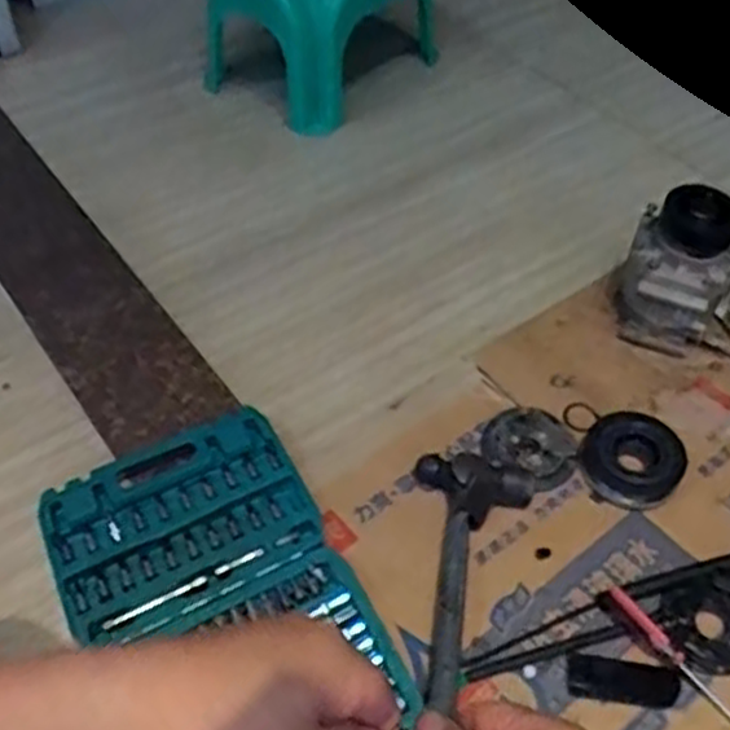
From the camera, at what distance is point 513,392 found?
1041 millimetres

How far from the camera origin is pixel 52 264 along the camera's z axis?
4.162 ft

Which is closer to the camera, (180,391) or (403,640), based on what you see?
(403,640)

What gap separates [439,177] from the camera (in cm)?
141.9

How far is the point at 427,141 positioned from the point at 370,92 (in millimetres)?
196

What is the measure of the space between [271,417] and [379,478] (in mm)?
152

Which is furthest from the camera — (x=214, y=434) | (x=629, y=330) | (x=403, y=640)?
(x=629, y=330)

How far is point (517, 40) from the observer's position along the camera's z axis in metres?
1.791

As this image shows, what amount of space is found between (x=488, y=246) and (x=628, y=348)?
0.275 meters

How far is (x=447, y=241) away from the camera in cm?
126.8

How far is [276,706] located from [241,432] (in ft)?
2.237

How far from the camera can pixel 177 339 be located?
1.145 m

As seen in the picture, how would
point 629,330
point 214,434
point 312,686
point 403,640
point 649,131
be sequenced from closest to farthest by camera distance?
1. point 312,686
2. point 403,640
3. point 214,434
4. point 629,330
5. point 649,131

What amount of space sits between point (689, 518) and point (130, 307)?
754 mm

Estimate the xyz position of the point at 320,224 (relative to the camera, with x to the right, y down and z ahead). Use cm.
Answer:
(-6.9, -21.7, 133.3)

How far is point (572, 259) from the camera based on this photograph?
123.9 cm

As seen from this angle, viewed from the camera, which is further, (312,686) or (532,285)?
(532,285)

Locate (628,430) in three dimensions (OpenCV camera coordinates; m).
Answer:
(0.289, 0.072, 0.952)

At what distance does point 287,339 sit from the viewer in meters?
1.143

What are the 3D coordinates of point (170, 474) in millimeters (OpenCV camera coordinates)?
(-210, 118, 953)

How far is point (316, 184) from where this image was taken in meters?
1.423

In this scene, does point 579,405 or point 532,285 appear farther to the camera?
point 532,285

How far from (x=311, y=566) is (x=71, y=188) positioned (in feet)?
2.773
